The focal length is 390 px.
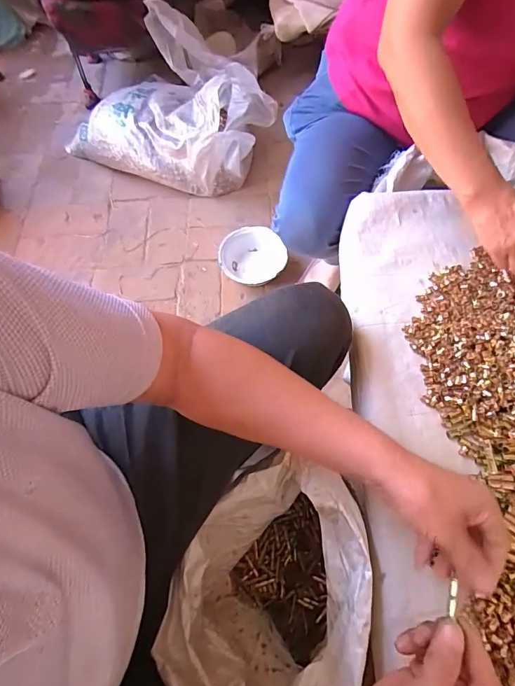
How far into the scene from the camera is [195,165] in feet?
3.528

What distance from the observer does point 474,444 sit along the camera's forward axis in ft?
1.499

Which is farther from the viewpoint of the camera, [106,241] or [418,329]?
[106,241]

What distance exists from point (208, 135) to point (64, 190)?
533 mm

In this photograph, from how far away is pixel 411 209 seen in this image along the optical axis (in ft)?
1.952

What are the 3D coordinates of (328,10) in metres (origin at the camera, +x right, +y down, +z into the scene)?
(0.210, -0.953, 1.071)

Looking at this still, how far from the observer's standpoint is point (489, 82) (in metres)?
0.569

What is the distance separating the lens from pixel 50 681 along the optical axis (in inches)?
10.92

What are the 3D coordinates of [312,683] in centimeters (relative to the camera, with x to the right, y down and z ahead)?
(6.3, 36.6, 42.5)

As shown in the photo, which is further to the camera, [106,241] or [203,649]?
[106,241]

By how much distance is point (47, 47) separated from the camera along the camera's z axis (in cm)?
148.6

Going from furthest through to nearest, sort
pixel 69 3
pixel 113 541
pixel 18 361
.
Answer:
pixel 69 3
pixel 113 541
pixel 18 361

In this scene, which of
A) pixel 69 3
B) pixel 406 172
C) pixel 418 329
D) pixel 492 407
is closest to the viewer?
pixel 492 407

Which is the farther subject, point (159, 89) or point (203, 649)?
point (159, 89)

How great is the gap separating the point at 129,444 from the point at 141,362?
0.177 metres

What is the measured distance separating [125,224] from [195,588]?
0.946 metres

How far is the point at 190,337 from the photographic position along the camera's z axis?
38.3cm

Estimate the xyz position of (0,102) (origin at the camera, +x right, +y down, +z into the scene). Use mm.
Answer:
(-817, -787, 1354)

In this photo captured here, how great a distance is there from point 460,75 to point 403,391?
0.495 metres

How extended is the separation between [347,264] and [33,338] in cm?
42.1

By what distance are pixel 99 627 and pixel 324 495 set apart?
0.239m

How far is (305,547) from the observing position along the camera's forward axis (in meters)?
0.725

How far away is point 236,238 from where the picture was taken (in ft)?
3.432
